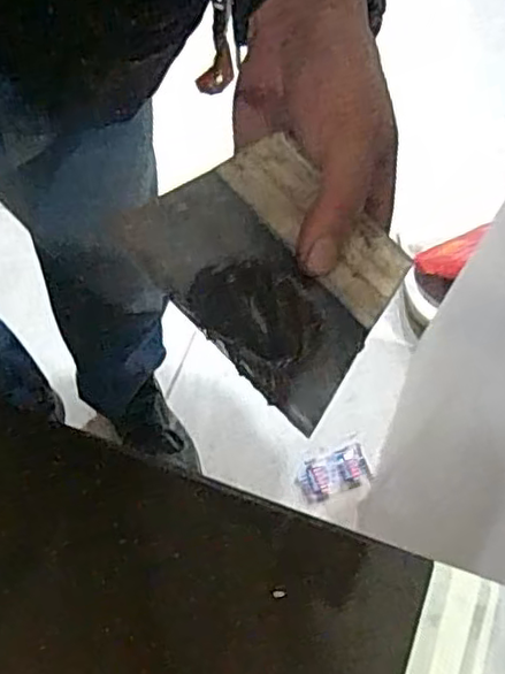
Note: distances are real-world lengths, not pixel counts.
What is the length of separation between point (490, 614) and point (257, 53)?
0.297m

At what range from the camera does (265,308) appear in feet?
0.955

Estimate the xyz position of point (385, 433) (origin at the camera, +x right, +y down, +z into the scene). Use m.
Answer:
(0.232, 0.169, 1.265)

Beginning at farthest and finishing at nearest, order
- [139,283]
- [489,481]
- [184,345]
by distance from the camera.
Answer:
[184,345] > [139,283] > [489,481]

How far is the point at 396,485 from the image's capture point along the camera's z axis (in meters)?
1.184

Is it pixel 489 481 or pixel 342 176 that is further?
pixel 489 481

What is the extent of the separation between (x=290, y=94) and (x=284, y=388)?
0.433ft

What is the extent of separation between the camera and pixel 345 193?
305 millimetres

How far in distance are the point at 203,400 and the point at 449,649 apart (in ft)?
3.138

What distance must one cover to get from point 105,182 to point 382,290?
0.496m

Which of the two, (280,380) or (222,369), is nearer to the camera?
(280,380)

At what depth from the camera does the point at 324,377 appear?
29.2 centimetres

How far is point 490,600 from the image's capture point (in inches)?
14.37

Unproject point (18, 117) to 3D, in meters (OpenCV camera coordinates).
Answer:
(-0.194, -0.180, 0.614)

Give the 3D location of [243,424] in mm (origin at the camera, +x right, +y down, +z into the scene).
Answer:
(-17, 159, 1289)

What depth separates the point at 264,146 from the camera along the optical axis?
32.0 cm

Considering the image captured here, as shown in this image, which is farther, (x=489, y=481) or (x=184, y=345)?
(x=184, y=345)

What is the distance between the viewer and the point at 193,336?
1.329 m

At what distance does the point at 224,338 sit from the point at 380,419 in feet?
3.401

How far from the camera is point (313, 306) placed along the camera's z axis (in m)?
0.298

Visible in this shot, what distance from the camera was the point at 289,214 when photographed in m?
0.315

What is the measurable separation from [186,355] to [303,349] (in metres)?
1.029

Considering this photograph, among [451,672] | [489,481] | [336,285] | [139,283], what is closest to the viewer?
[336,285]
